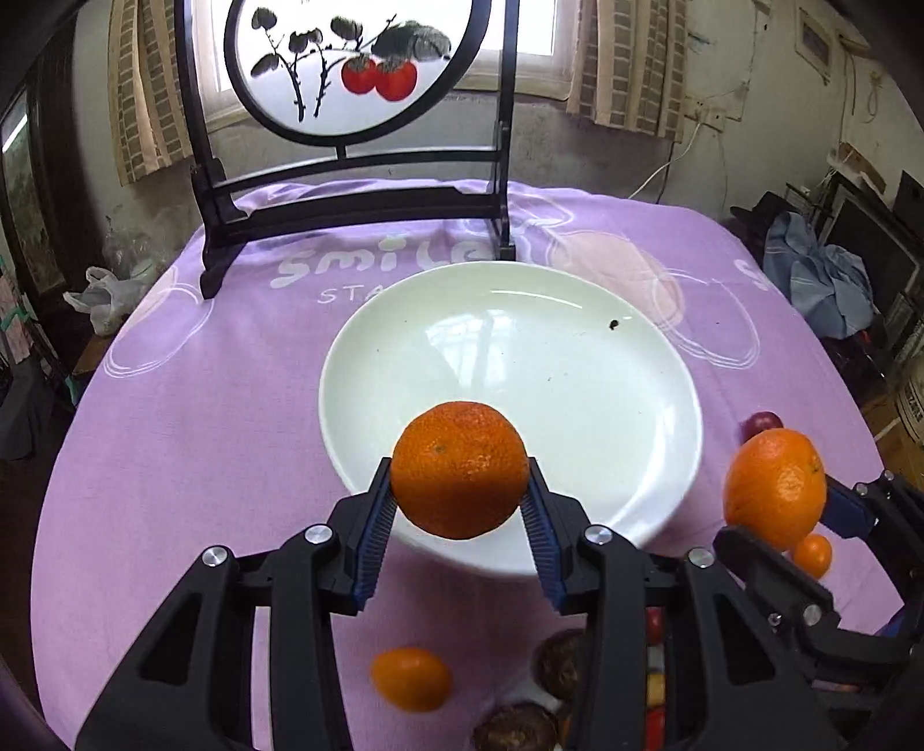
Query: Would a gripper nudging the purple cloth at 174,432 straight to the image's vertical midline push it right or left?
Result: right
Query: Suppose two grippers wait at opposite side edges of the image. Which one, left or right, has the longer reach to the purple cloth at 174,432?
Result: right
